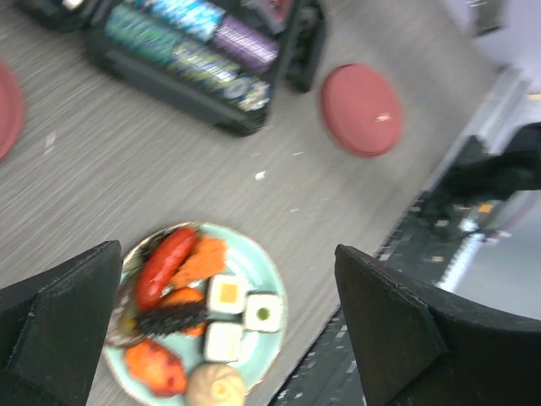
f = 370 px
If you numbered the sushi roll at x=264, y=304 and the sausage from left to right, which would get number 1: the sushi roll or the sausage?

The sausage

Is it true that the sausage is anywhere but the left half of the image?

No

